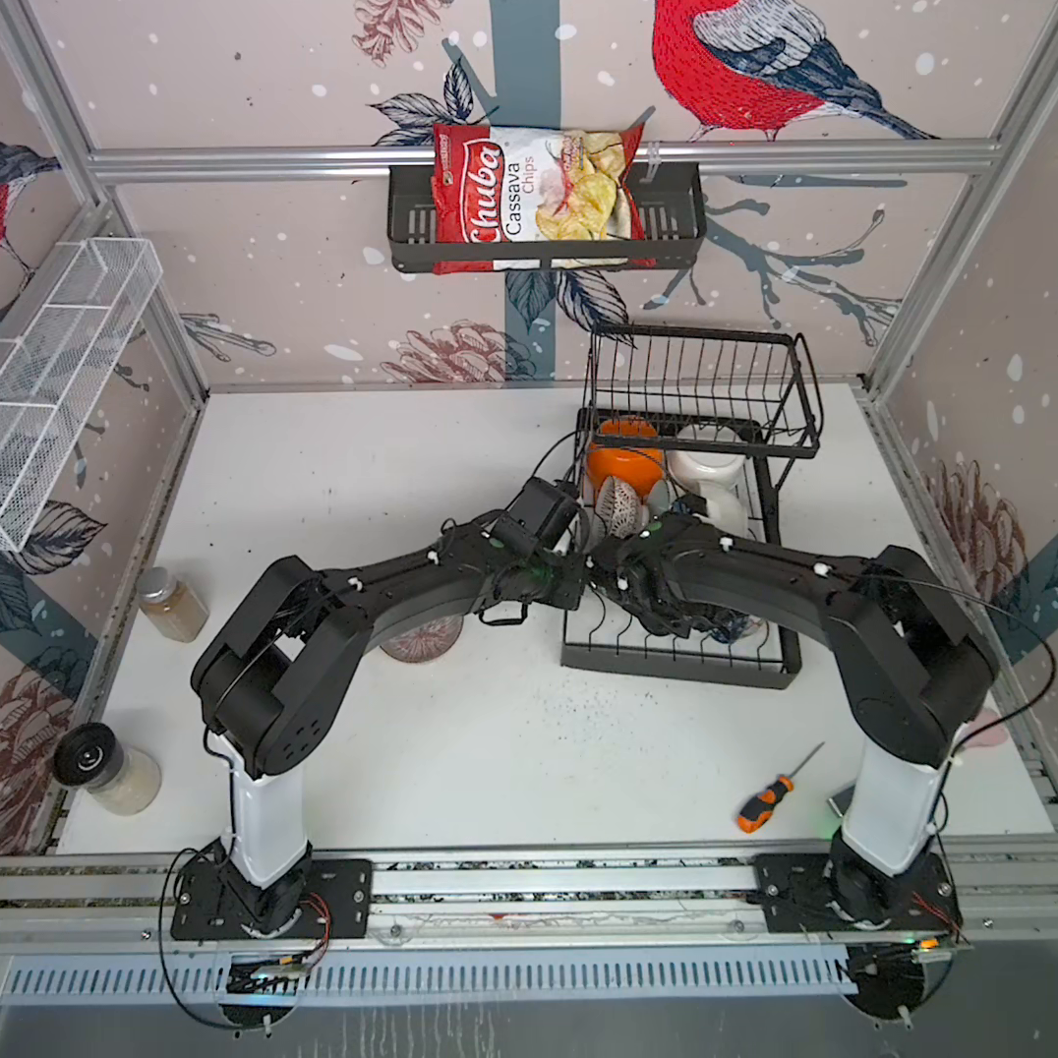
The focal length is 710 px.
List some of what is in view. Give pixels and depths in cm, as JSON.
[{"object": "black round lid", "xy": [88, 741], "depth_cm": 74.2}, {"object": "glass jar with amber contents", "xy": [169, 604], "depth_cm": 88.2}, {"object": "red cassava chips bag", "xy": [489, 182], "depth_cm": 88.2}, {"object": "orange handled screwdriver", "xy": [759, 811], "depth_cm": 79.0}]
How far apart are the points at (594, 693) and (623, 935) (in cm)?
25.0
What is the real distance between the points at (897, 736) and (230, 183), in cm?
101.2
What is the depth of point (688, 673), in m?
0.89
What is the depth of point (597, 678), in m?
0.90
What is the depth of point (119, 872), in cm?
77.8
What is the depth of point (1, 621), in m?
0.81
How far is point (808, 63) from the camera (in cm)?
88.4
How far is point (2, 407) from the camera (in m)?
0.75
